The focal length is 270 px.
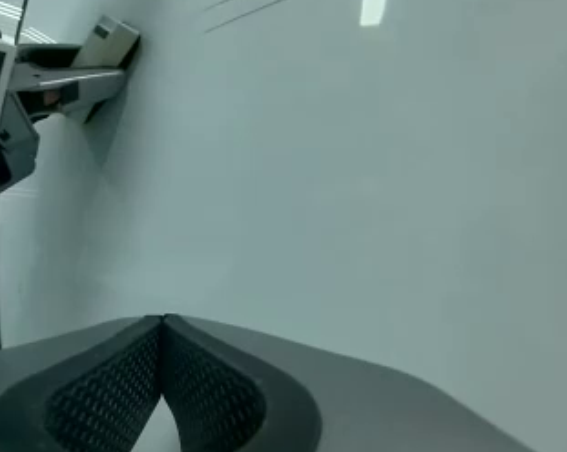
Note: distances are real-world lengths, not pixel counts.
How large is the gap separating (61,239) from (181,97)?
0.220m

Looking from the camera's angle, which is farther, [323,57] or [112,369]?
[323,57]

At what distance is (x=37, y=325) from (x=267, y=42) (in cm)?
43.8

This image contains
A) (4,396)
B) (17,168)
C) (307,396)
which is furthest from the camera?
(17,168)

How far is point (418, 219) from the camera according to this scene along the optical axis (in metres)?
0.167

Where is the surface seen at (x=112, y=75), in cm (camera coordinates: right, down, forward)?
(-14.6, -13.5, 18.7)

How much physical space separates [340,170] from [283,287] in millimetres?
82

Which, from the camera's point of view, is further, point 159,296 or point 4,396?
point 159,296

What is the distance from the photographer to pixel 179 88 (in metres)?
0.197

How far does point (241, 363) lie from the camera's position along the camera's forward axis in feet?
0.254

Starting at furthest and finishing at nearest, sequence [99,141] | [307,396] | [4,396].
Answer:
[99,141] > [307,396] > [4,396]

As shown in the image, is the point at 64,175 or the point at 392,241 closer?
the point at 392,241

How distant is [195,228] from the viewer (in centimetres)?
20.2

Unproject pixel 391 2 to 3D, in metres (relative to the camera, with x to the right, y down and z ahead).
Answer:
(0.085, -0.140, 0.156)

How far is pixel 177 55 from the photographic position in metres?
0.195

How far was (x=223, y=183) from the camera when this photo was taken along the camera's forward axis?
193 millimetres

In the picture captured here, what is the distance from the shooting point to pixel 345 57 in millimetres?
167

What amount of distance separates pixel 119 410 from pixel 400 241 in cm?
16.0

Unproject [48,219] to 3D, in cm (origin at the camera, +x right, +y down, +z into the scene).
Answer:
(-27.9, 0.4, 25.3)

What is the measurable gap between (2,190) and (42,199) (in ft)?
0.355

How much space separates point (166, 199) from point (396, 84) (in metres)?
0.183

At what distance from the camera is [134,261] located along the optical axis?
219 millimetres

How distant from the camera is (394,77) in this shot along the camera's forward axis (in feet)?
0.532
